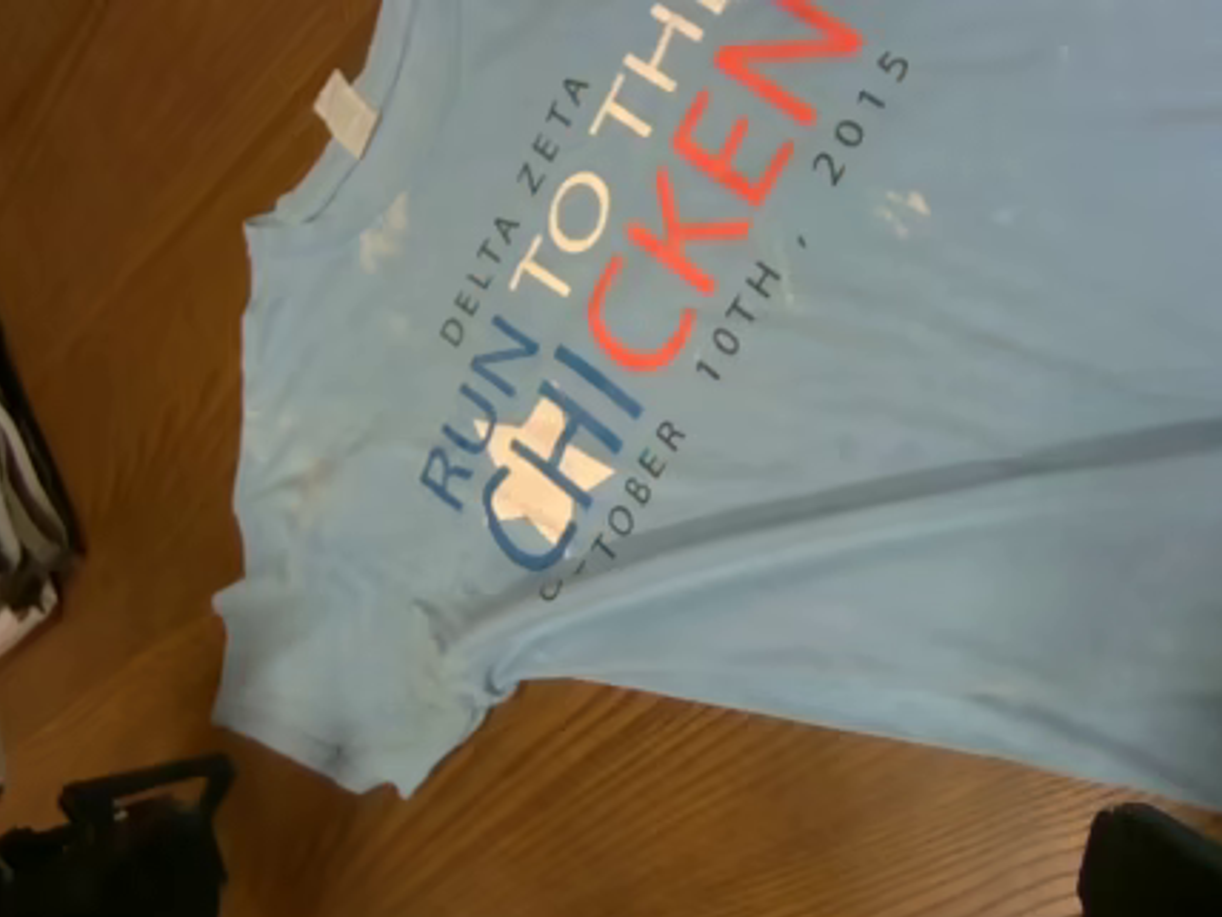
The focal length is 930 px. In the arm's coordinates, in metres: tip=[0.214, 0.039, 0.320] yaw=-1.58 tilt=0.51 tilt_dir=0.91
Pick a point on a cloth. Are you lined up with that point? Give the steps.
Cloth: at (906, 369)
Spot straight below the gripper: (965, 503)
Offset right in the picture ~ -0.028 m
Offset up in the picture ~ 0.056 m
Picture right, in the arm's axes = (cos(yaw), sin(yaw)) = (cos(-1.58), sin(-1.58)) = (-0.009, -1.000)
Picture up, in the arm's axes = (-sin(yaw), cos(yaw)) = (1.000, -0.009)
Move = offset right * picture right + offset up * picture up = -0.028 * (-0.009, -1.000) + 0.056 * (1.000, -0.009) = (0.056, 0.027) m
Target = tip + move = (0.214, 0.039) + (0.056, 0.027) = (0.270, 0.066) m
Distance to move = sqrt(0.056**2 + 0.027**2) = 0.062 m
Lined up (within 0.02 m)? 0.062 >= 0.02, so no
